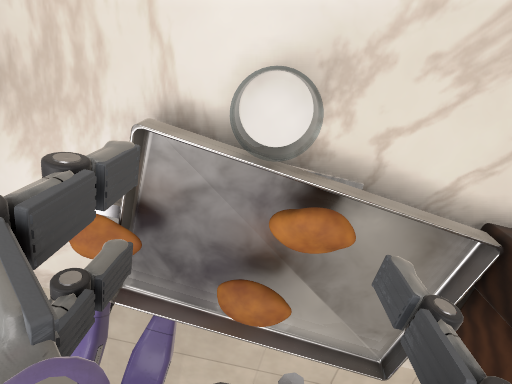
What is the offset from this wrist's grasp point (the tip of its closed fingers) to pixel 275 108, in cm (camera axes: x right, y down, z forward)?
(1.5, -9.9, 10.6)

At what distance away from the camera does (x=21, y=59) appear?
1.128 ft

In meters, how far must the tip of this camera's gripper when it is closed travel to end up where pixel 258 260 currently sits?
0.272

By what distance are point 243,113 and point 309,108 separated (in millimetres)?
58

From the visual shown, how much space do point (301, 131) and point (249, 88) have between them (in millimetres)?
59

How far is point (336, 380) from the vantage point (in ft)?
5.390

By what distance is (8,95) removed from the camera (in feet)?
1.185

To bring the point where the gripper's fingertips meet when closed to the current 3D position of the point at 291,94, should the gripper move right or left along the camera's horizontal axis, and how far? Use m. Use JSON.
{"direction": "right", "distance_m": 0.029}

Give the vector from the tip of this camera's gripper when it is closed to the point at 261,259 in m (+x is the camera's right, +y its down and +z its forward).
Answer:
(0.006, 0.069, 0.261)

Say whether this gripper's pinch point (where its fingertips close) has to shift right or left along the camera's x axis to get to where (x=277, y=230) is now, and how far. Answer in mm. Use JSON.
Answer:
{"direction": "right", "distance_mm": 22}

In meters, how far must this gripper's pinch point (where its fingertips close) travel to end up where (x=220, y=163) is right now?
0.216

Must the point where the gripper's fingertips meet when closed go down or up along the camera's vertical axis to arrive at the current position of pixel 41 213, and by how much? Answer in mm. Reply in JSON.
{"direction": "up", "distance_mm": 20}

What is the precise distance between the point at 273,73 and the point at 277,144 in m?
0.061

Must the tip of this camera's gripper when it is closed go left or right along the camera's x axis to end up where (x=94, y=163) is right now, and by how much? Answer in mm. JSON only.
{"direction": "left", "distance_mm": 61}

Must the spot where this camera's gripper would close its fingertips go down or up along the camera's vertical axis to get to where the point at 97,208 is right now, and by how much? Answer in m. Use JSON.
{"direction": "up", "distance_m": 0.020}

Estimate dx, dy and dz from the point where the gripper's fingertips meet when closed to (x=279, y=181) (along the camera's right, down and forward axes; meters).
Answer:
(0.027, -0.039, 0.207)

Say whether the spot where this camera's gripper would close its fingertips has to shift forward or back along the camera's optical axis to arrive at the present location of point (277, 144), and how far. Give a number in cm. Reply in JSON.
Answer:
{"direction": "forward", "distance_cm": 11.8}

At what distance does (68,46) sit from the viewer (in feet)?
1.100

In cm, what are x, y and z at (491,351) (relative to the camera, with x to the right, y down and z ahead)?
(28.4, 19.3, 35.4)

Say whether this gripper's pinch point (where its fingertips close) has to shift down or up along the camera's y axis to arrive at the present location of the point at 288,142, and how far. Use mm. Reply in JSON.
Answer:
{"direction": "up", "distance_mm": 71}
